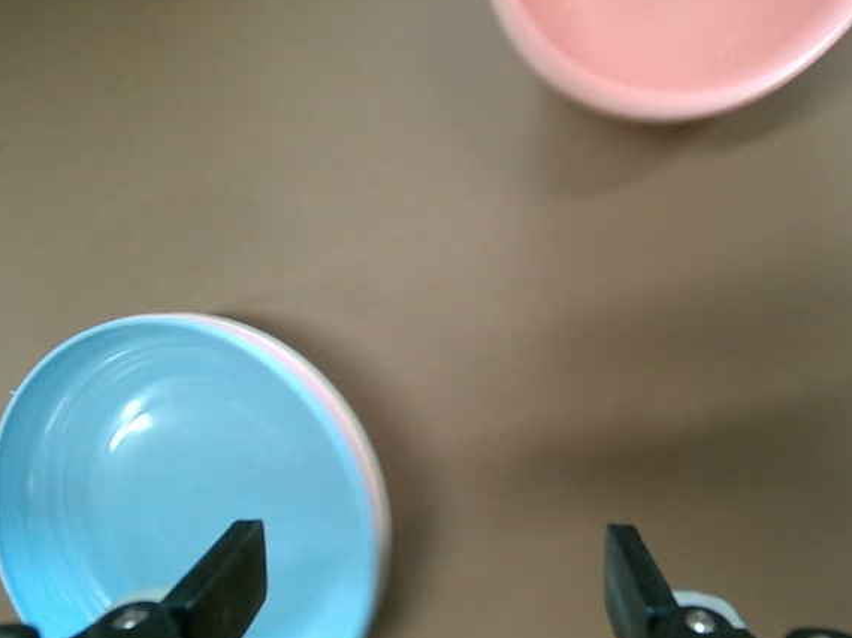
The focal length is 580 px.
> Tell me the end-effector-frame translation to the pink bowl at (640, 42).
78 millimeters right; 168 millimeters up; 93 millimeters forward.
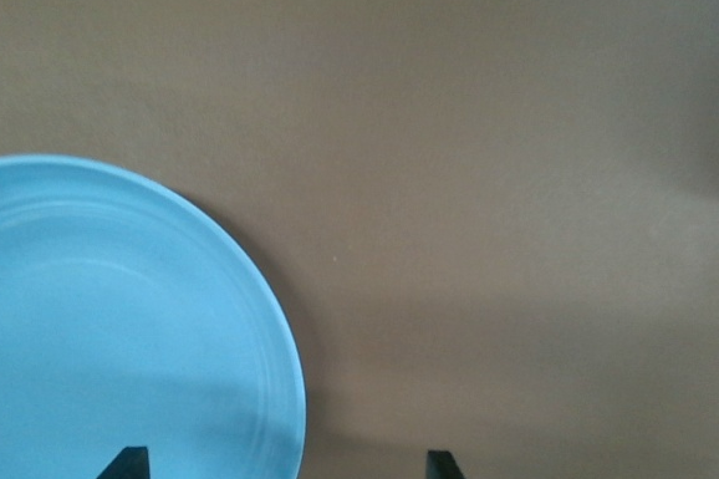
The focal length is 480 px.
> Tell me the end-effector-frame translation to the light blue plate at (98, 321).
87 millimeters left; 39 millimeters up; 50 millimeters forward.
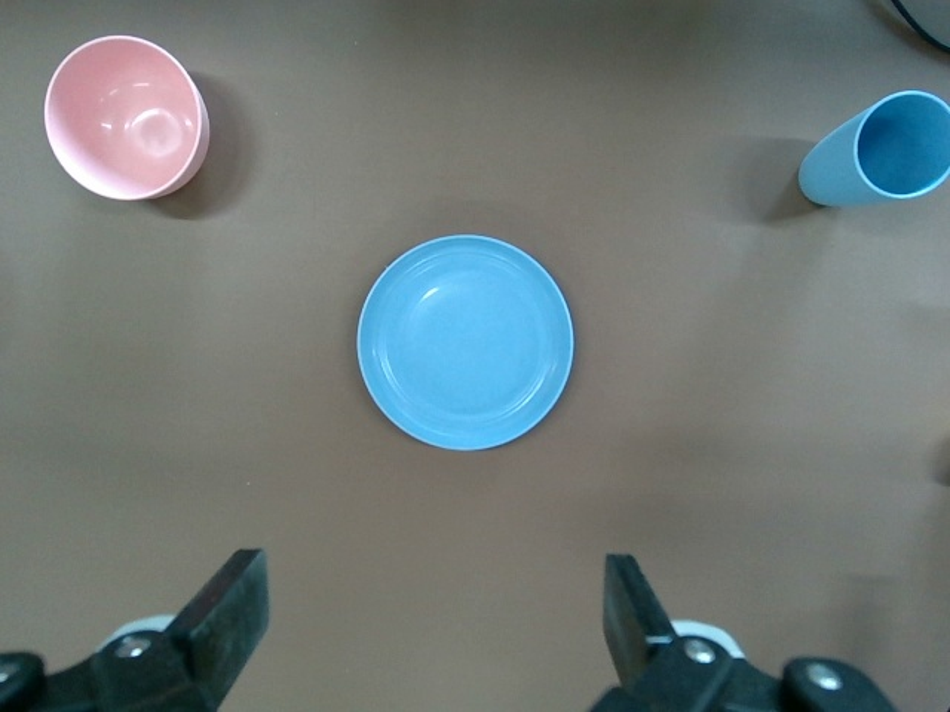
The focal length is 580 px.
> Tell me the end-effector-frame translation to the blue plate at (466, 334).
3 millimeters right; 37 millimeters up; 394 millimeters forward.
